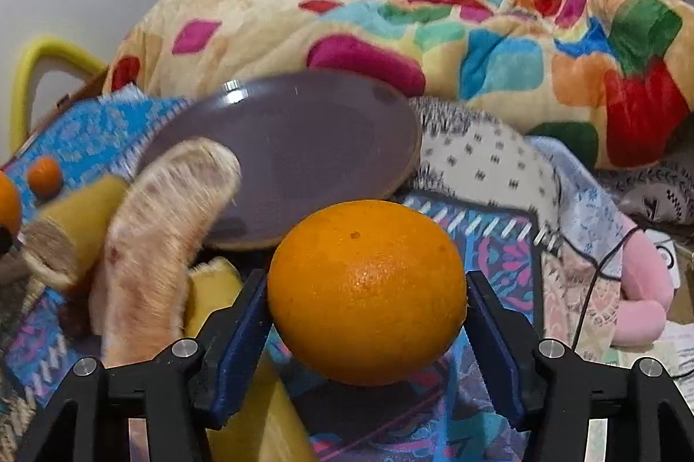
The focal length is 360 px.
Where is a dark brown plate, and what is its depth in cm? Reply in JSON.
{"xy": [318, 138], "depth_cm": 25.3}
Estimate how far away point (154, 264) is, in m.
0.121
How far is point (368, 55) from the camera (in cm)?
41.3
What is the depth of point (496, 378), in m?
0.075
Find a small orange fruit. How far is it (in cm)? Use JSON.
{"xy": [367, 281], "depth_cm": 9.2}
